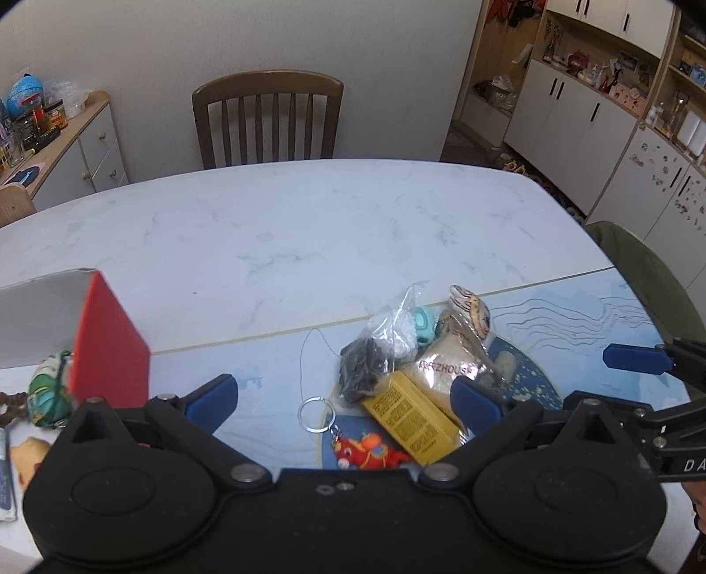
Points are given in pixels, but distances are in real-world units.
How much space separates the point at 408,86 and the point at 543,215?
2.743 ft

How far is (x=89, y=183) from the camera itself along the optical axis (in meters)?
0.613

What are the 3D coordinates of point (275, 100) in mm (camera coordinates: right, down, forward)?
(-220, -618, 859)

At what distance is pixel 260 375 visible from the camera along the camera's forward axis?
10.38 inches

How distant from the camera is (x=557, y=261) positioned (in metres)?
0.414

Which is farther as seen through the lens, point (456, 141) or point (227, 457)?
point (456, 141)

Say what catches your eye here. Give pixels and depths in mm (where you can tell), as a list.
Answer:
- clear bag (374,354)
- red box (110,349): 181 mm
- desk (309,220): 392 mm
- yellow box (407,417): 221 mm

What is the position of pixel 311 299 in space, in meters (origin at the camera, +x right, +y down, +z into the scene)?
(-0.034, -0.002, 0.319)

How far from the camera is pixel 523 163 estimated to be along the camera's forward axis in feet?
7.029

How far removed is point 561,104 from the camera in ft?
5.142

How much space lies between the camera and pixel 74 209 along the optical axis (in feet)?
1.208

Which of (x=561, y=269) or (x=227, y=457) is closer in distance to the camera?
(x=227, y=457)

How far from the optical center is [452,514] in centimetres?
4.7

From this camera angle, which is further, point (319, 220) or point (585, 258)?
point (585, 258)

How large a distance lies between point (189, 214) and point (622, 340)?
611 millimetres

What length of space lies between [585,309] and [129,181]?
1328 millimetres

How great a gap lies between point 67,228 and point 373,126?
1077 mm

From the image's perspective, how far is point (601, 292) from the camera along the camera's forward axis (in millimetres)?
389
